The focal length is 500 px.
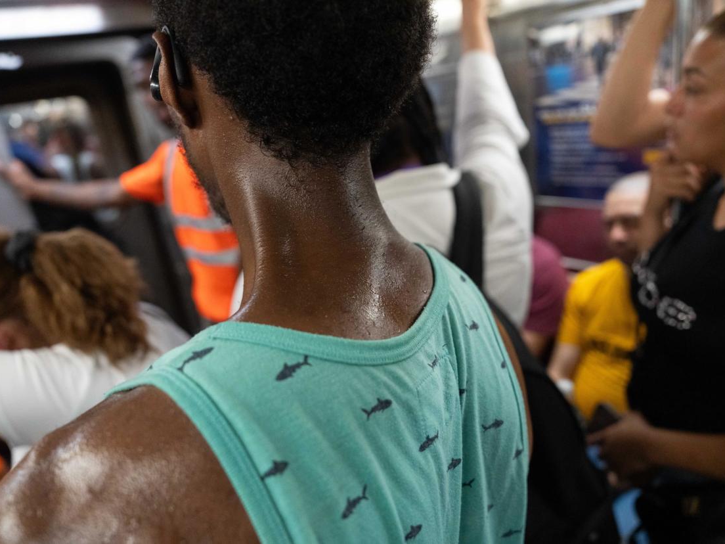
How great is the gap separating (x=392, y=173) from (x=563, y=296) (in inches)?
63.9

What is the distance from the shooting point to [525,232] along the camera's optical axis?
1.36m

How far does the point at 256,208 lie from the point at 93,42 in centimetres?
266

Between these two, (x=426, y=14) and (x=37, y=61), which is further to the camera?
(x=37, y=61)

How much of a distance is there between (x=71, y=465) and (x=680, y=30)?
79.2 inches

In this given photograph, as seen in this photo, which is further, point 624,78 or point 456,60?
point 456,60

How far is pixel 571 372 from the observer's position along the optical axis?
230 centimetres

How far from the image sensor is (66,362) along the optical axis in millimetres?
1126

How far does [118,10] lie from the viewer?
2.37 m

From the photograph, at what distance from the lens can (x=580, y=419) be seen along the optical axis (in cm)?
119

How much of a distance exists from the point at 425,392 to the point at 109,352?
0.93 m

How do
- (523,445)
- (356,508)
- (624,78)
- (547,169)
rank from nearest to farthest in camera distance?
(356,508) < (523,445) < (624,78) < (547,169)

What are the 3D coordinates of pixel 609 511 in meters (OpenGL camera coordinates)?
(0.59, -0.57, -1.20)

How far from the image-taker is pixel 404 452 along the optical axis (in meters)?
0.53

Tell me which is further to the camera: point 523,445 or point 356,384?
point 523,445

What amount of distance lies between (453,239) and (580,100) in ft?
5.74

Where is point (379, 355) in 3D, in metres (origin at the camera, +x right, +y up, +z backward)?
(0.02, -0.08, -0.50)

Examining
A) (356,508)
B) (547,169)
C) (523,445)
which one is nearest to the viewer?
(356,508)

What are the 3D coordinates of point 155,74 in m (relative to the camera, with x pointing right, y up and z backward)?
(-0.23, 0.22, -0.57)

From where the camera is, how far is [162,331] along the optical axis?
141 cm

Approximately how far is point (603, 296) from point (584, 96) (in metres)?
0.99

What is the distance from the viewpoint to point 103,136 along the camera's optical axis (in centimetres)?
295

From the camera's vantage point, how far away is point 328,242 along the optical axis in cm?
53
